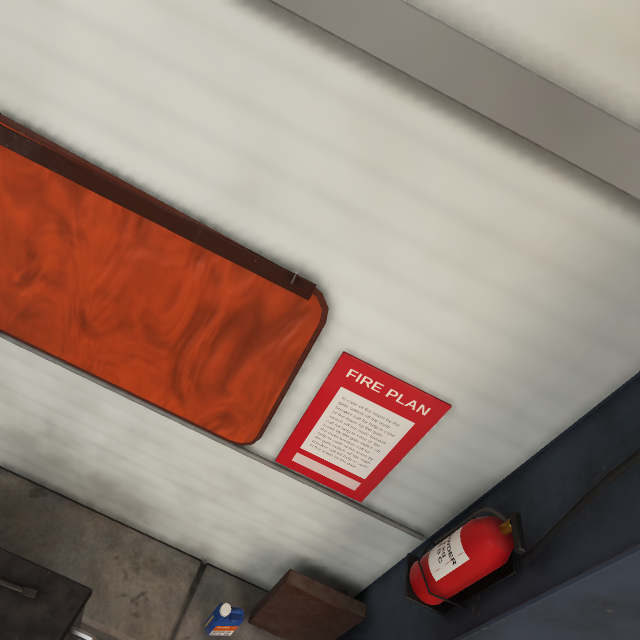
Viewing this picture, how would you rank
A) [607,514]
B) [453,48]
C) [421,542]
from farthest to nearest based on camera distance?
[421,542] → [607,514] → [453,48]

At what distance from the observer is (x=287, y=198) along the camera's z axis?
0.900 m

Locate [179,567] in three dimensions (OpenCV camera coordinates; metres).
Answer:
(-0.567, 0.998, 1.794)

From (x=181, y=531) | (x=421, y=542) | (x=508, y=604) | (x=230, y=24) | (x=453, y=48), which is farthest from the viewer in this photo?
(x=181, y=531)

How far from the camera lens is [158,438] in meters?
1.457

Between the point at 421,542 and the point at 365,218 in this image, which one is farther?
the point at 421,542

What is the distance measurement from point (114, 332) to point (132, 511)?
945mm

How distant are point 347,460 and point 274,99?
0.950 m

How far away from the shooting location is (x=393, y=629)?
1368 mm

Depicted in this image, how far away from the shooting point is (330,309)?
3.359ft

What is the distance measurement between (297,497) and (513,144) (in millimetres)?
1197

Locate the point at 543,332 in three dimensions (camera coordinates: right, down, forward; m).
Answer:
(0.468, 0.026, 0.932)

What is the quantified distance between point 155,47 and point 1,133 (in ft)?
1.352

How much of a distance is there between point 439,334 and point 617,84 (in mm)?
536

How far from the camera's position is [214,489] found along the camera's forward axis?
154.6cm

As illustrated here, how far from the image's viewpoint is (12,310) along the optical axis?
4.084 feet

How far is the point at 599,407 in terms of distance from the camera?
994 millimetres

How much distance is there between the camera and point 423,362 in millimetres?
1045

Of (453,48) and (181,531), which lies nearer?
(453,48)

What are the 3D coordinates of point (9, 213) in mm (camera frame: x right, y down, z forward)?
(-739, -253, 1058)

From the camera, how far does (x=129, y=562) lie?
5.702ft

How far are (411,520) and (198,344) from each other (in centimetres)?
85.4

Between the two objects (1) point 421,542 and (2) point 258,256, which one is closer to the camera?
(2) point 258,256
